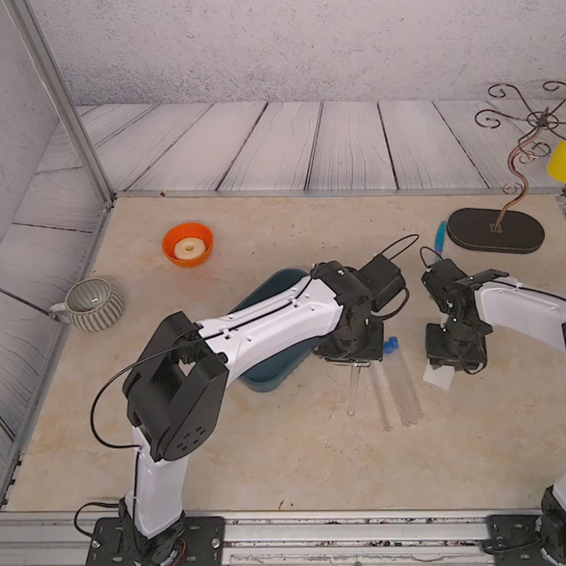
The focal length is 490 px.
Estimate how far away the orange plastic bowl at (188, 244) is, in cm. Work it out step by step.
Physical size: about 10.8 cm
Edges: (170, 261), (206, 226)
Size in pixels = sqrt((206 - 170)^2 + (261 - 226)^2) = 50 px
Depth = focal length * physical size / size in pixels = 490 * 10.8 / 50 = 105.8 cm
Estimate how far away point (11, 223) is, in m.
0.892
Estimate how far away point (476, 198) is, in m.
1.237
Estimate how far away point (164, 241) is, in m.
1.069
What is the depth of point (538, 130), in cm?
92.9
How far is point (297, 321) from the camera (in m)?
0.561
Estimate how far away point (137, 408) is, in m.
0.508
